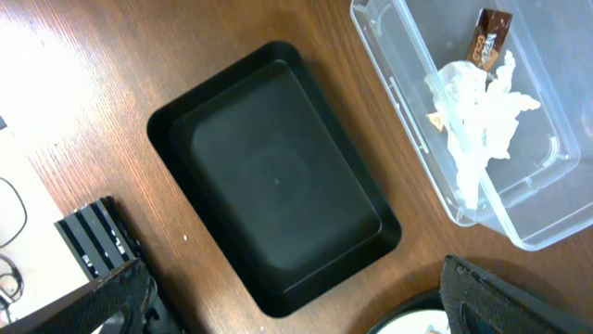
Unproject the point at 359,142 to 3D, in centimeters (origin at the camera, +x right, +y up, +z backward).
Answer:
(7.6, 3.2, -37.6)

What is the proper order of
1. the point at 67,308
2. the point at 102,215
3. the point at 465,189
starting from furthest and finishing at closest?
1. the point at 465,189
2. the point at 102,215
3. the point at 67,308

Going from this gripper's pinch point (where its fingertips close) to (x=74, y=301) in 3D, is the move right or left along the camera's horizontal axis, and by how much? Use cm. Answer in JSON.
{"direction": "left", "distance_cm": 4.8}

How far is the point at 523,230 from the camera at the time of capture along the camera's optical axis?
0.31 metres

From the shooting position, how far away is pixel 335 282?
36.2cm

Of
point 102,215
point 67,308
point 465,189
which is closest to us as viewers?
point 67,308

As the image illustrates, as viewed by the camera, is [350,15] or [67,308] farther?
[350,15]

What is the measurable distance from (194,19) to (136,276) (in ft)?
1.13

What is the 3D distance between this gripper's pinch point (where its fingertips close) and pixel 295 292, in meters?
0.30

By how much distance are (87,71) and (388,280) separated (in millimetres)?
448

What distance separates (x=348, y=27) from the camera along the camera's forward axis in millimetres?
366

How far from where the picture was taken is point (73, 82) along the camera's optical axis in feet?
1.15

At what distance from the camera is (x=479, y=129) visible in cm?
34.2

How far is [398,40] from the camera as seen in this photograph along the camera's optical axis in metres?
0.35

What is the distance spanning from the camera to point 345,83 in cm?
37.0

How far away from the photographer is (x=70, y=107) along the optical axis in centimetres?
35.0

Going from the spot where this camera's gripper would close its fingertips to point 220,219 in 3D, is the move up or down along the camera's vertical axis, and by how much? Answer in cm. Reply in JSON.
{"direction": "down", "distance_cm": 2.9}

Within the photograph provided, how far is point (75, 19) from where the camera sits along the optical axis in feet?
1.13

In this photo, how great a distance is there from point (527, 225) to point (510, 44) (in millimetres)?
225

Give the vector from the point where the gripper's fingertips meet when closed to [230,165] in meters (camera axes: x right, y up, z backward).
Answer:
(-0.081, 0.037, -0.269)

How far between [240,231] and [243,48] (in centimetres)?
22.1

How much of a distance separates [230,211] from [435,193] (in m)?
0.26

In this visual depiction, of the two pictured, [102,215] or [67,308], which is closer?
[67,308]

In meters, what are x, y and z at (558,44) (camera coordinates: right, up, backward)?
(0.310, 0.146, -0.355)

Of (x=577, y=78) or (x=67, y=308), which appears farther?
(x=577, y=78)

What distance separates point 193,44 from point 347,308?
379 mm

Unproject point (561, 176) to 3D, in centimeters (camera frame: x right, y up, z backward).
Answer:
(33.5, -1.1, -37.8)
